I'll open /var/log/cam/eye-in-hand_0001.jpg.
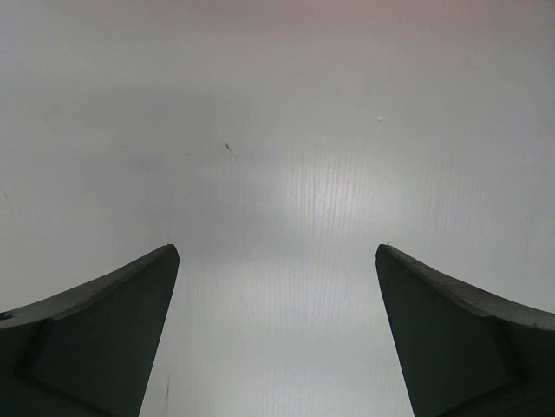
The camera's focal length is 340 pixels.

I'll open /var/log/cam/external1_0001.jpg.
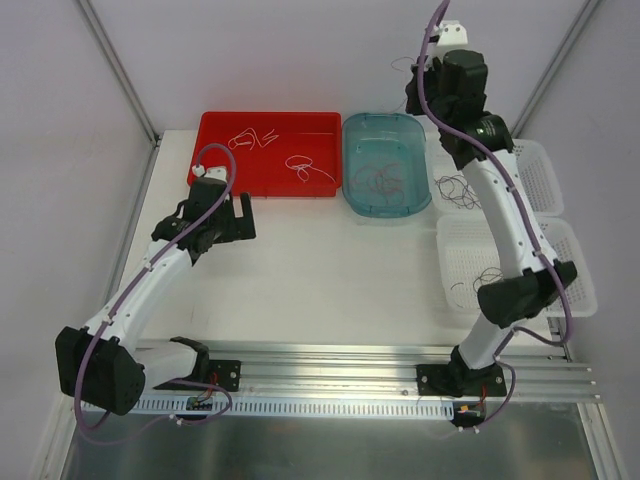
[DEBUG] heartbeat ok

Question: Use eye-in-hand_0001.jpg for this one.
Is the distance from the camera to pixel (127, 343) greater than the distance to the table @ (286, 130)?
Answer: No

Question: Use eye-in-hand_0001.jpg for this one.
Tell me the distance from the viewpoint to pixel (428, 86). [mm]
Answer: 297 millimetres

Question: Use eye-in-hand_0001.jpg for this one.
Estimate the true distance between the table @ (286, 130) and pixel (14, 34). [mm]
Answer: 224 millimetres

